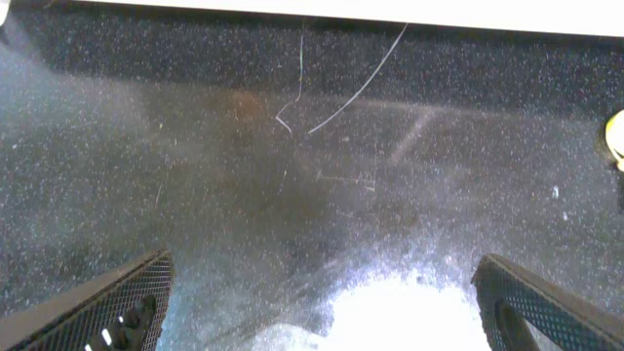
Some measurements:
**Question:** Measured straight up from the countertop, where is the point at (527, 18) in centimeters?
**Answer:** 8.9cm.

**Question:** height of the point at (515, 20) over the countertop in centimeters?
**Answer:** 8.8cm.

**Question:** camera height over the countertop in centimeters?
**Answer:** 30.3cm.

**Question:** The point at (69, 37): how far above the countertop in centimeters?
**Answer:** 0.0cm.

